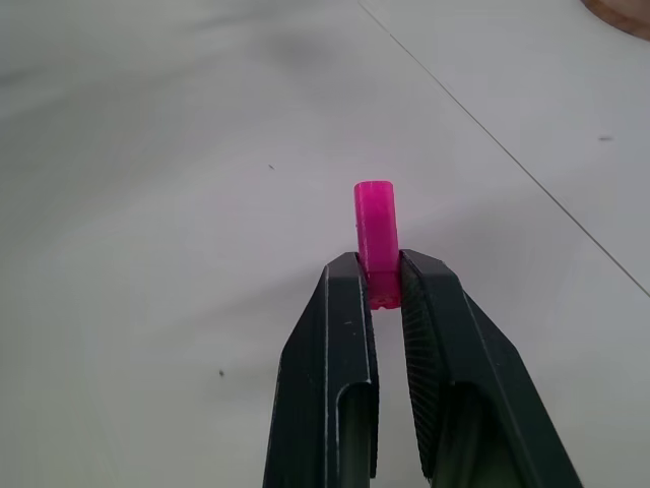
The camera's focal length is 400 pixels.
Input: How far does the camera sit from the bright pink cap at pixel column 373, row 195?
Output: 9.9 centimeters
